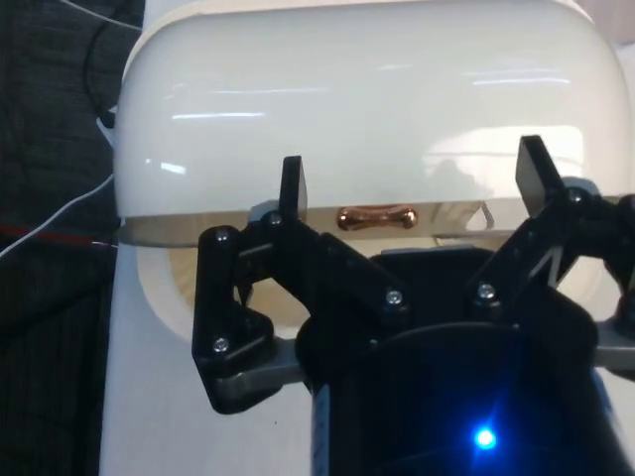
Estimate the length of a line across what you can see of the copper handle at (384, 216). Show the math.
Real span ≈ 4.2 cm
Opposite edges: (336, 218), (417, 216)
Span in the image = √((417 − 336)² + (218 − 216)²) = 81 px
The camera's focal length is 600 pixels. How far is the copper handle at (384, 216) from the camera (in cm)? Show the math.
Depth = focal length × real span ÷ span in the image = 600 × 4.2 ÷ 81 = 31.1 cm
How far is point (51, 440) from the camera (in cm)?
150.3
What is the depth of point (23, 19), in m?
1.388
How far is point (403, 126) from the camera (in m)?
0.328
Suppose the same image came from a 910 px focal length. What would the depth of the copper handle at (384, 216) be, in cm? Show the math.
Depth = focal length × real span ÷ span in the image = 910 × 4.2 ÷ 81 = 47.2 cm
